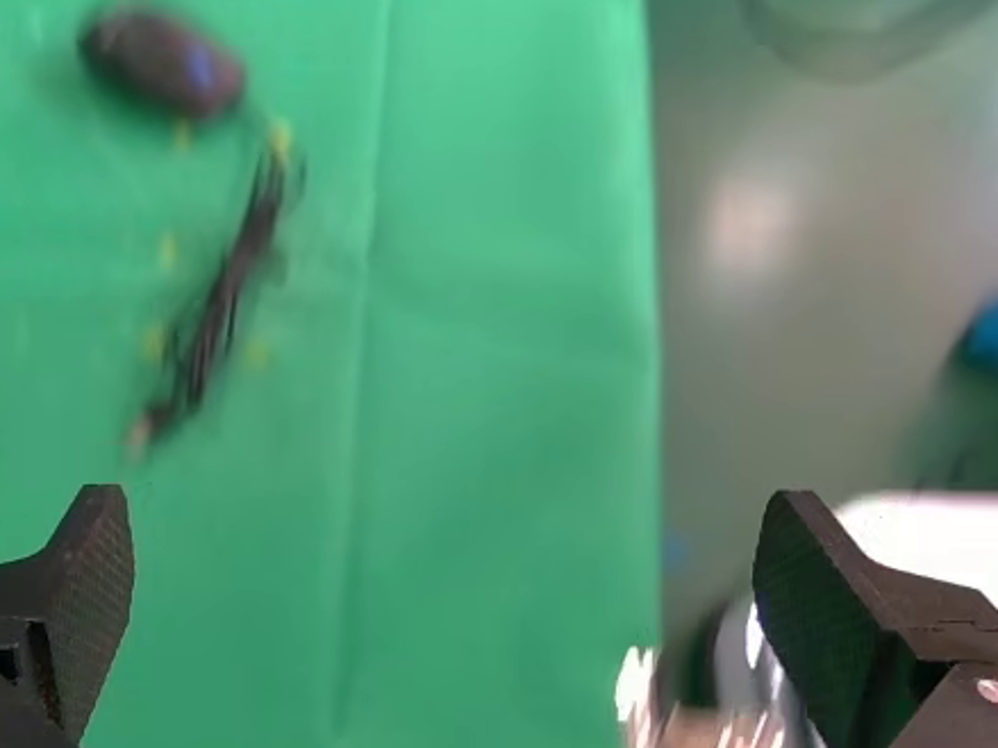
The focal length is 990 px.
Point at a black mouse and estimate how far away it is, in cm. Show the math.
Position in the image: (151, 53)
Endpoints: (90, 23), (242, 99)
Size in the image = sqrt((242 - 90)^2 + (99 - 23)^2) = 170 px
True size: about 10.6 cm
Depth = focal length * true size / size in the image = 990 * 10.6 / 170 = 61.7 cm
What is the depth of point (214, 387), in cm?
53.1
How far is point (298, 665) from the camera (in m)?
0.47
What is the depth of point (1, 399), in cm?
52.2
